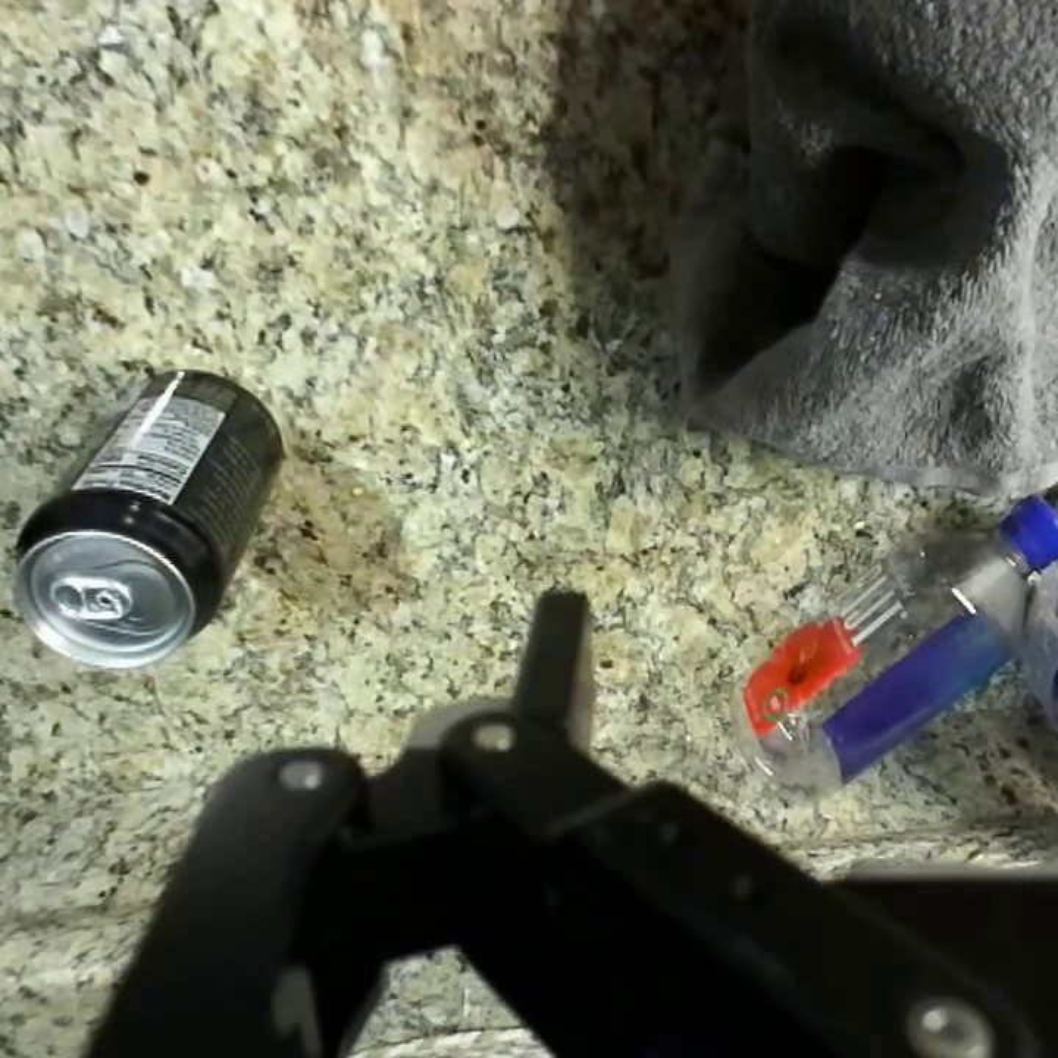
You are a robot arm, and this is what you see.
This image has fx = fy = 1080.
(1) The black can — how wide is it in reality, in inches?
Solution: About 2.4 inches
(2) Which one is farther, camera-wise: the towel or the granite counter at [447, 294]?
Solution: The granite counter
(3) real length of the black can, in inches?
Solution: About 4.8 inches
